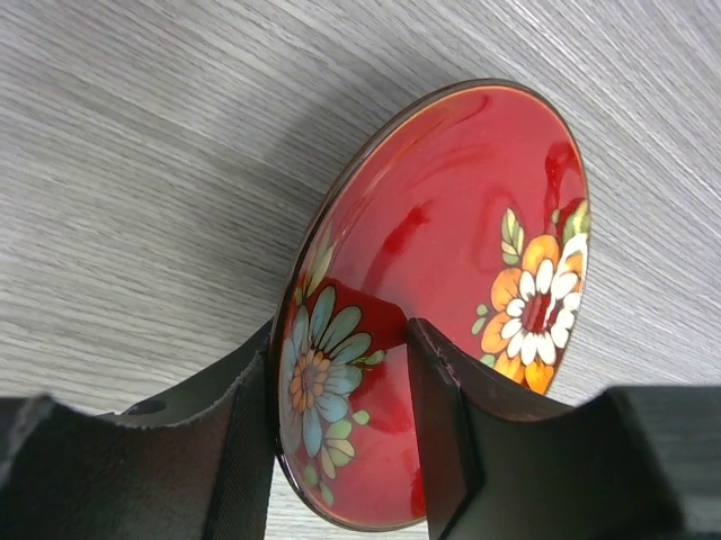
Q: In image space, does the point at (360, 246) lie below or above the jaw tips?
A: Above.
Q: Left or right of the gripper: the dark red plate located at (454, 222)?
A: Right.
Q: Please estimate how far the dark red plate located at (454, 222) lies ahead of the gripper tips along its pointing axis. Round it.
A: Roughly 0.03 meters.
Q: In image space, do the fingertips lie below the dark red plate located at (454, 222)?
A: Yes.
